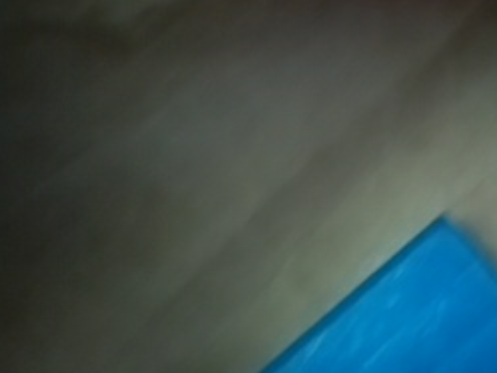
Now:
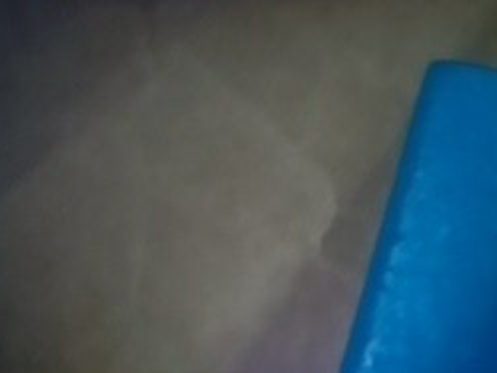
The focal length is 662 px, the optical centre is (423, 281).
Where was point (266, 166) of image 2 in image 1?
[226, 170]
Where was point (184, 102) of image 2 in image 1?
[185, 120]
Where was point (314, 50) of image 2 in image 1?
[269, 105]
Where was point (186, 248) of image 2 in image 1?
[170, 210]
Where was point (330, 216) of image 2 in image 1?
[258, 209]
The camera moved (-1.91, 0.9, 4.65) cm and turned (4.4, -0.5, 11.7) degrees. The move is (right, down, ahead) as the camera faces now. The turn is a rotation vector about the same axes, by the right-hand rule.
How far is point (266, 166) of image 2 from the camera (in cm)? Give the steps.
Same point in image 1: (226, 170)
Lens distortion: small
Without the rotation = (226, 170) rotated by (-4.4, 0.5, -11.7) degrees = (221, 263)
Disparity in y = 263 - 166 = 97 px
Pixels from centre = 263 - 281 = -18 px
Depth = (focal length * move down - pixels from centre * move ahead) / disparity = (662 * 0.9 - (-18) * 4.65) / 97 = (595.8 - (-83.7)) / 97 = 679.5 / 97 = 7.0 cm
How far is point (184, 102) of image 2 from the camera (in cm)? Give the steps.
Same point in image 1: (185, 120)
Lens distortion: small
Without the rotation = (185, 120) rotated by (-4.4, 0.5, -11.7) degrees = (172, 223)
Disparity in y = 223 - 102 = 121 px
Pixels from centre = 223 - 281 = -58 px
Depth = (focal length * move down - pixels from centre * move ahead) / disparity = (662 * 0.9 - (-58) * 4.65) / 121 = (595.8 - (-269.7)) / 121 = 865.5 / 121 = 7.2 cm
